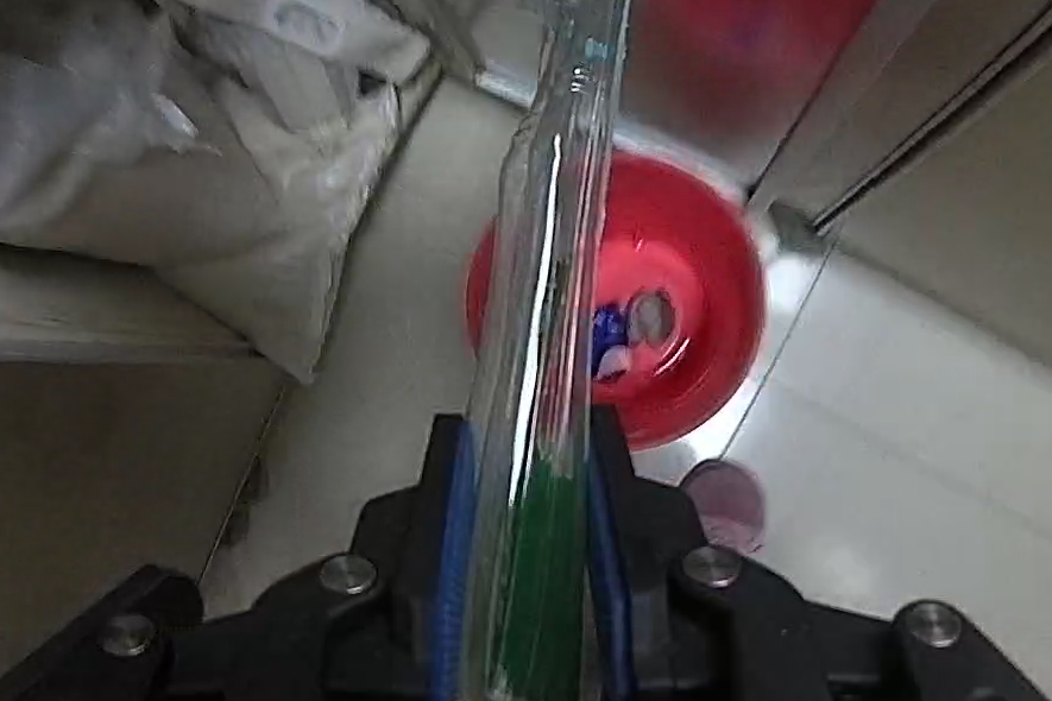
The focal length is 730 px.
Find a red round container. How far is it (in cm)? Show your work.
Pixel: (673, 235)
Edge pixels: (666, 441), (690, 174)
Apparent span = √((690 − 666)² + (441 − 174)²) = 268 px
Actual span ≈ 20.1 cm
Depth = focal length × actual span ÷ apparent span = 730 × 20.1 ÷ 268 = 54.8 cm
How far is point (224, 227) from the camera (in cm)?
56.2
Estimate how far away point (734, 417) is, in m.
0.688
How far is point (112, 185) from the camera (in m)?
0.433
